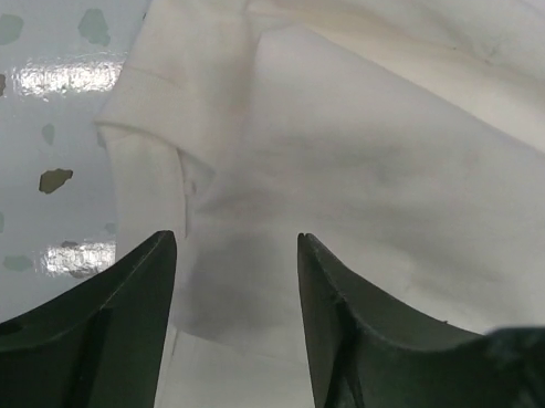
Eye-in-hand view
Question: For alignment with the white cloth at (469, 77), would you move the gripper left or right?
[a] left
[b] right
Answer: b

Question: I need the approach-axis distance from the fingertips to the white cloth at (469, 77).
[a] 69 mm
[b] 40 mm
Answer: a

